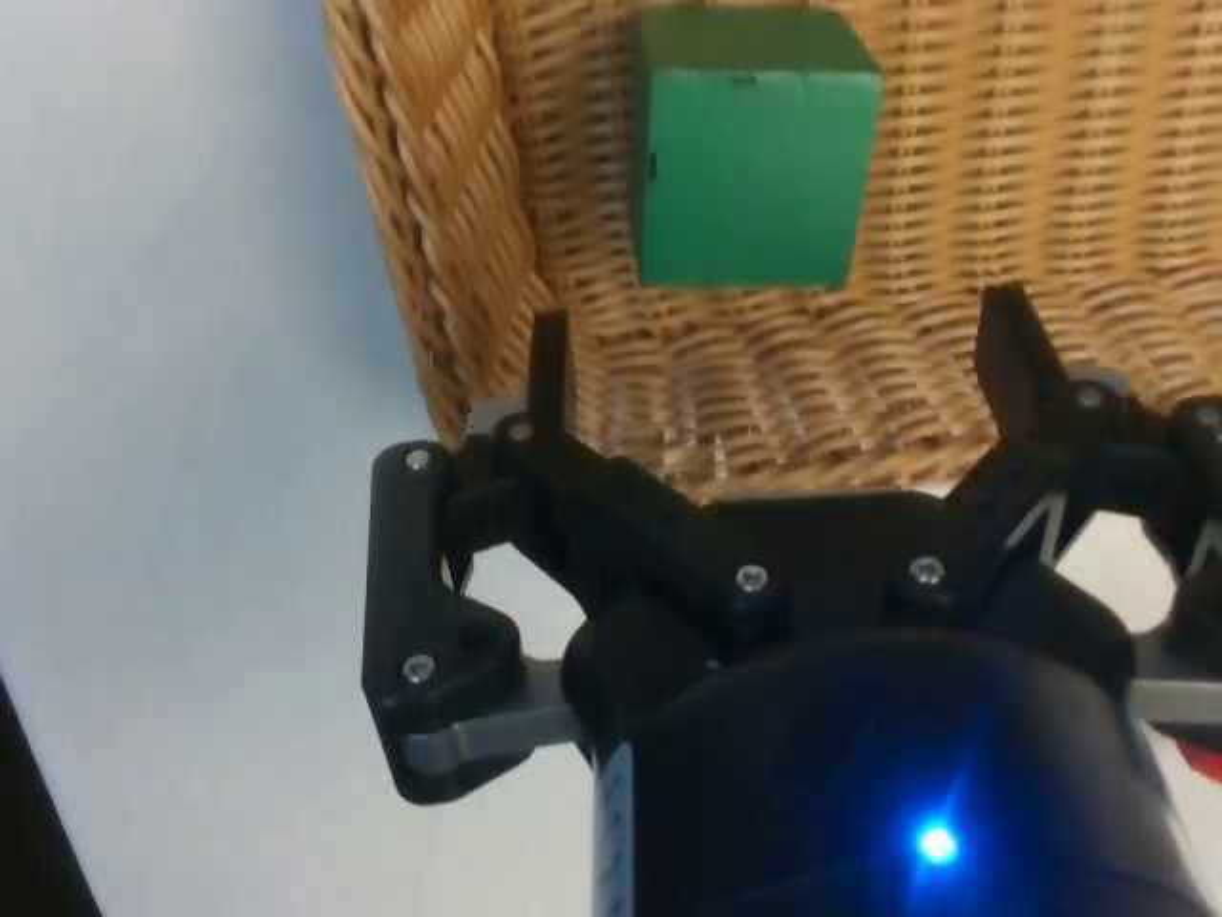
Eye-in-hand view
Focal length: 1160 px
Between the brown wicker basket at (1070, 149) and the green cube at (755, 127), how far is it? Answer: The distance is about 11.3 cm.
